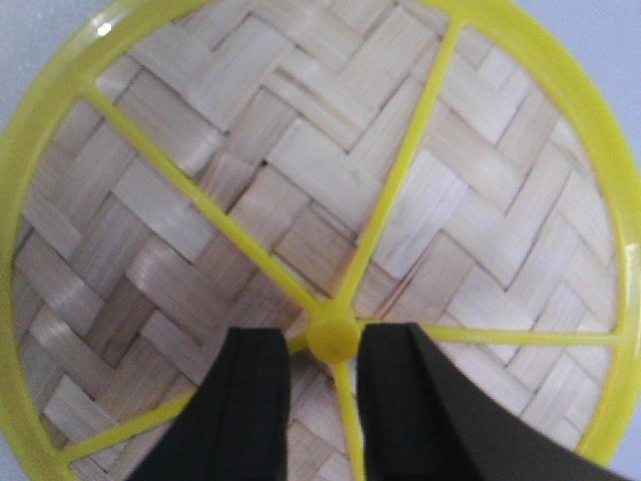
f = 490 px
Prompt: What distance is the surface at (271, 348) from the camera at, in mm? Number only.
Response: 104

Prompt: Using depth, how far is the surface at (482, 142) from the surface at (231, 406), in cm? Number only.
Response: 10.5

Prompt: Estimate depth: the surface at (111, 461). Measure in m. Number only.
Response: 0.150

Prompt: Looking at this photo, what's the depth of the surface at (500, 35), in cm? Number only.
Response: 15.3

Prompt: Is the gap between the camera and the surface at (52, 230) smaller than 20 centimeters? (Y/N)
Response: Y

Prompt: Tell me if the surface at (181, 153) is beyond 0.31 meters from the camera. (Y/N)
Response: N

